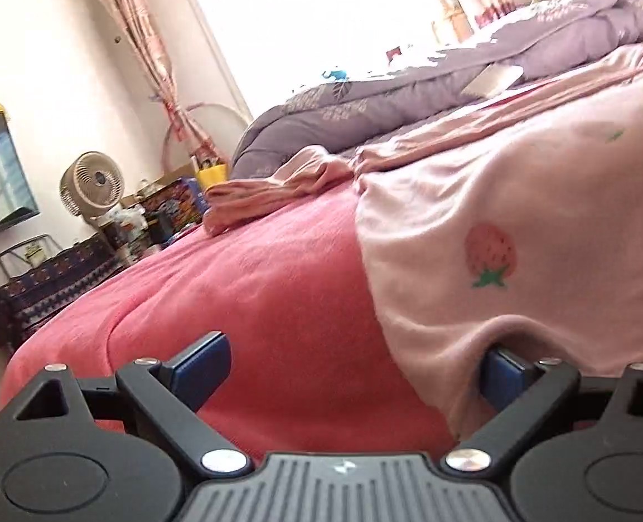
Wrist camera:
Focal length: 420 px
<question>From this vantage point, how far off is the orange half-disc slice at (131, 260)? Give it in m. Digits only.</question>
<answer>Not in frame</answer>
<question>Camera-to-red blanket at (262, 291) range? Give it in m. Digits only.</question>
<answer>0.22</answer>
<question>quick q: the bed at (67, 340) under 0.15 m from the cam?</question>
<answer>Nope</answer>
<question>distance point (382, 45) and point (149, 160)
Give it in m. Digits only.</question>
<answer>1.79</answer>
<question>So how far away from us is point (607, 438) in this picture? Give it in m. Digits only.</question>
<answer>0.06</answer>
